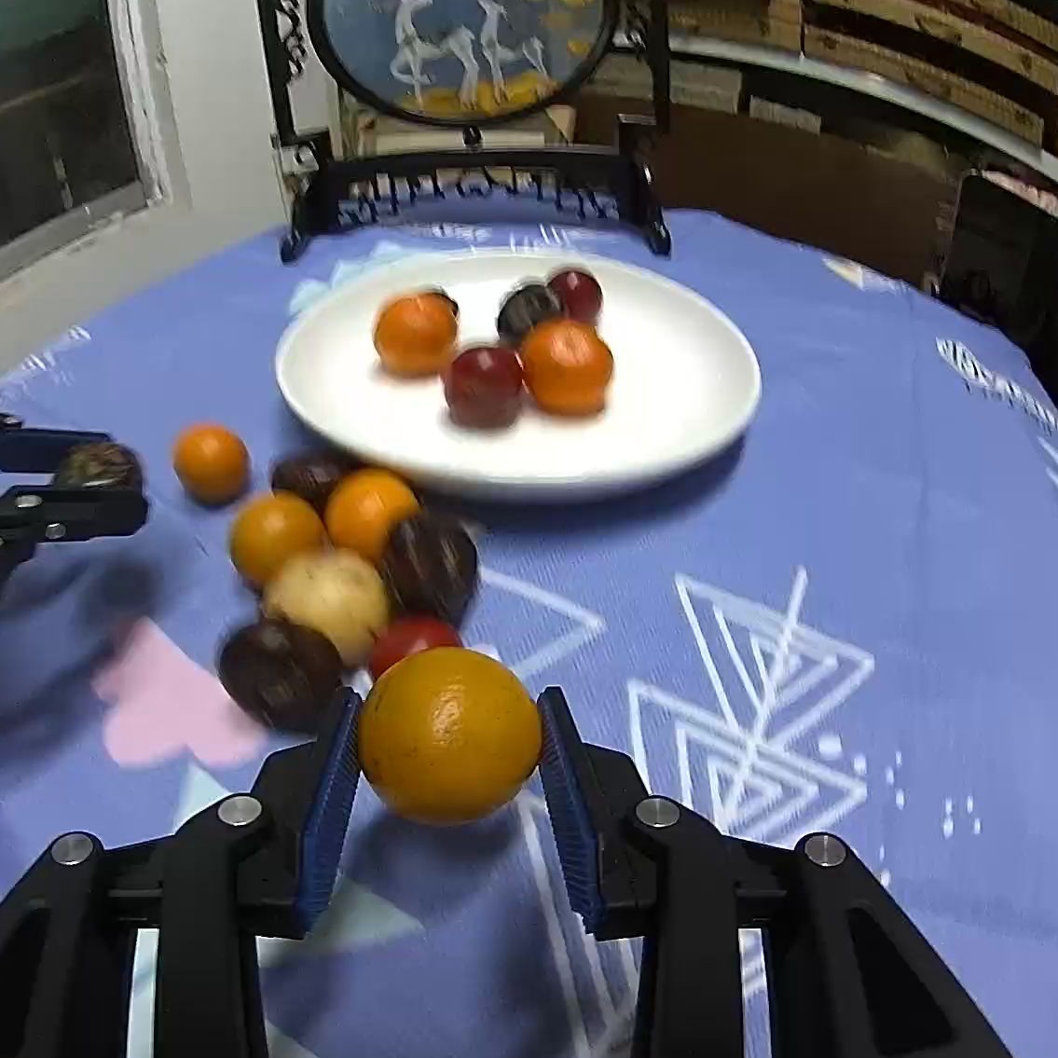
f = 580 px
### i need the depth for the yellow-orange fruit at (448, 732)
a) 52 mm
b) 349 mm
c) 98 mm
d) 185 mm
c) 98 mm

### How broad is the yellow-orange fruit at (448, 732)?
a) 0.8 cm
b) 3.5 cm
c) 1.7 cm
b) 3.5 cm

